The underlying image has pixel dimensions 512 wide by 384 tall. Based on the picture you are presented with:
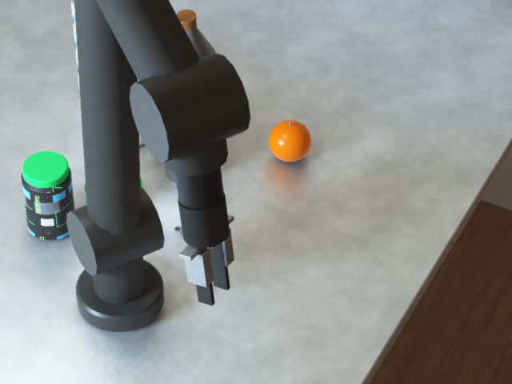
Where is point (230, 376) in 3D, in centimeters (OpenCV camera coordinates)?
(-3.7, 26.4, 239.8)

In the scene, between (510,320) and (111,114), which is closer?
(111,114)

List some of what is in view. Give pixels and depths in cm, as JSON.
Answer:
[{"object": "jar", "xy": [47, 194], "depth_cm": 251.2}]

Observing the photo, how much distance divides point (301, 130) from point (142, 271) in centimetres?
40.4

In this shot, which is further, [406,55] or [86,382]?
[406,55]

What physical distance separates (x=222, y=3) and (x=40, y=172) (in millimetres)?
645

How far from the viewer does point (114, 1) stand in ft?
6.43

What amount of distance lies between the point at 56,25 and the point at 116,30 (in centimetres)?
102.2

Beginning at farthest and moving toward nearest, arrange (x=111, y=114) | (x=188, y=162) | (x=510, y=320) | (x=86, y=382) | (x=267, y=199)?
(x=510, y=320) → (x=267, y=199) → (x=86, y=382) → (x=111, y=114) → (x=188, y=162)

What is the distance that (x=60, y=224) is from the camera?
2564 mm

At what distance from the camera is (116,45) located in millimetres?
2086

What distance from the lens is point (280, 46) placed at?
9.601 feet

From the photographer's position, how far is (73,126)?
2.78 meters

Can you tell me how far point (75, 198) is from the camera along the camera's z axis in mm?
2655

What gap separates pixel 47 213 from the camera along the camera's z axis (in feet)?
8.33

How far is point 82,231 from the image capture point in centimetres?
235.0

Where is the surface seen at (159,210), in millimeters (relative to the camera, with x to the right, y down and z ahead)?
(-152, 28, 2638)

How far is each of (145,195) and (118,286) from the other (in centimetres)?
14.6
